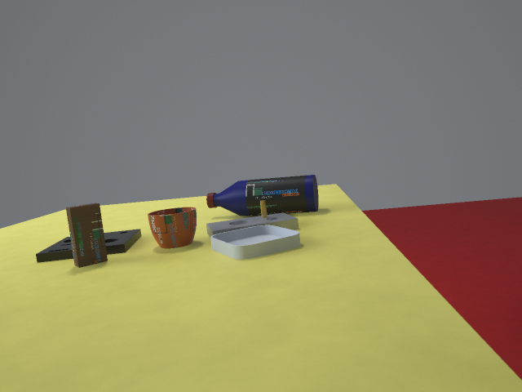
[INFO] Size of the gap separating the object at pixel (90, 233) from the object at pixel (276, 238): 5.5 in
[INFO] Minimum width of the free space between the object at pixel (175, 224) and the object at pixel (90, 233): 2.6 in
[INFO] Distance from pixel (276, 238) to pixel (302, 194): 10.2 in
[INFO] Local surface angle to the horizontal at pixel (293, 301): 0 deg
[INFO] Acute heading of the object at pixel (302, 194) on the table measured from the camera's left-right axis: 14 deg
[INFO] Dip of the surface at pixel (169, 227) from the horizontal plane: 82 deg
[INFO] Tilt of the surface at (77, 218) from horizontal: 90 deg
